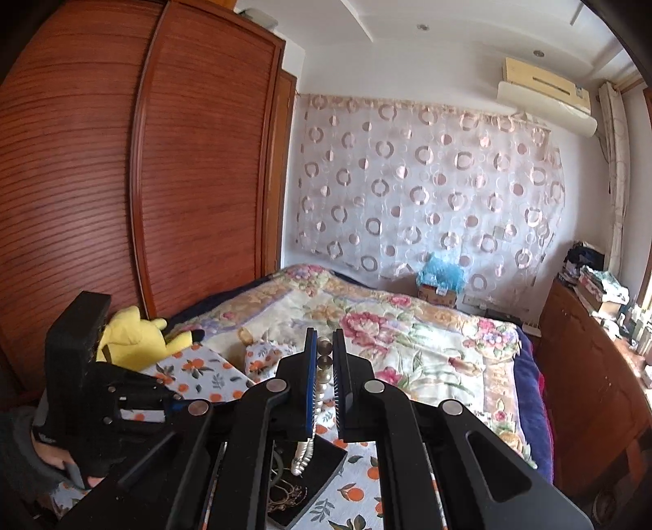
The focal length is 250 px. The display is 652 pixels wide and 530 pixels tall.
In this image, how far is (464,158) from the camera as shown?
4.906ft

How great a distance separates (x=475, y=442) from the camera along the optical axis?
0.169 ft

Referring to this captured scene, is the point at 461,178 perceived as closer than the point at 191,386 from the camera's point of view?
No

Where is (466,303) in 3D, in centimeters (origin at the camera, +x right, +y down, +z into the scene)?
(112.1, 21.9, 175.6)

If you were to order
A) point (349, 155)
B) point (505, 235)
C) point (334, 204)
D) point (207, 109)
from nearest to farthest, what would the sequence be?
1. point (207, 109)
2. point (505, 235)
3. point (349, 155)
4. point (334, 204)

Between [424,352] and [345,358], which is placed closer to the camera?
[345,358]

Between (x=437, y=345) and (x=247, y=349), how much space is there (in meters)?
0.78

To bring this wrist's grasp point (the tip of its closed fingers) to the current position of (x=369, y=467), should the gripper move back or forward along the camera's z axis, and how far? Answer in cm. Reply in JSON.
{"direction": "forward", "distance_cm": 14.1}

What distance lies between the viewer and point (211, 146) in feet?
2.90

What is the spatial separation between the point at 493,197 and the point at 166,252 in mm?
2021

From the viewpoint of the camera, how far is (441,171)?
5.284ft

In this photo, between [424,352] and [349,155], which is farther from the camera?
[349,155]

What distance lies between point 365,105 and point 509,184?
1284mm

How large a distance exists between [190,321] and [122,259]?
1.198 ft

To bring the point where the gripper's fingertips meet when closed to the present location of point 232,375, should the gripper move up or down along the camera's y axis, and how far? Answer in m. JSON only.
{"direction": "down", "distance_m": 0.145}

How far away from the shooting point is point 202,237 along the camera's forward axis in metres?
1.00

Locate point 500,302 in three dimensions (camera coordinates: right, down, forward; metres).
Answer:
(1.385, 0.215, 1.625)

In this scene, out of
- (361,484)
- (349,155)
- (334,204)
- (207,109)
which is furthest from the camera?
(334,204)

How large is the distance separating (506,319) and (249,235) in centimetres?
191.0

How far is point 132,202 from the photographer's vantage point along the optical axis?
64.7 centimetres

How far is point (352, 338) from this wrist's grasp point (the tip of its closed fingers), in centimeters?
91.8

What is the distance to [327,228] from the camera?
2.18 metres

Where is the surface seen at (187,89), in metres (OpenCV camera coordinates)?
(-0.524, -0.712, 0.656)

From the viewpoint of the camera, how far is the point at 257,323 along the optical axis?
3.211 ft

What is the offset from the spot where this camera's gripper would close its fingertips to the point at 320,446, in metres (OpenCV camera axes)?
(-0.006, 0.177, 0.132)

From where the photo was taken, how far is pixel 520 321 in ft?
5.05

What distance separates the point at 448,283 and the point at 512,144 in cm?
120.5
